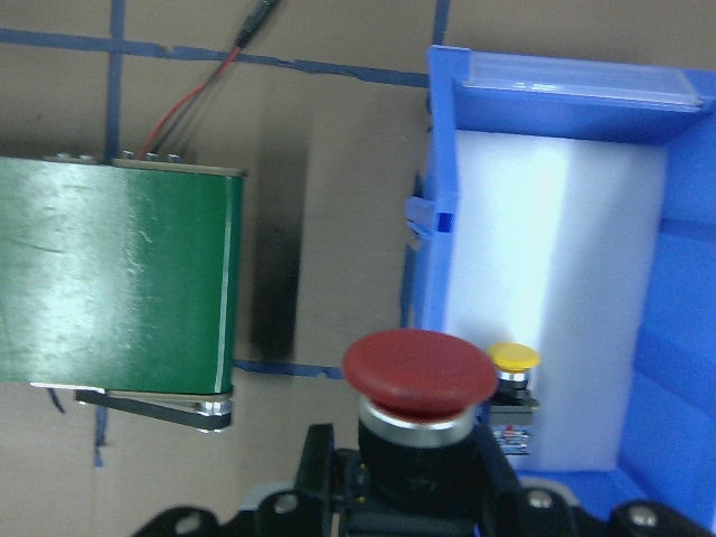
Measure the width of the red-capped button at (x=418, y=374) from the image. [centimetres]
3.9 centimeters

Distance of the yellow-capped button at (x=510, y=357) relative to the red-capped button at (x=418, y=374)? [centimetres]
26.3 centimeters

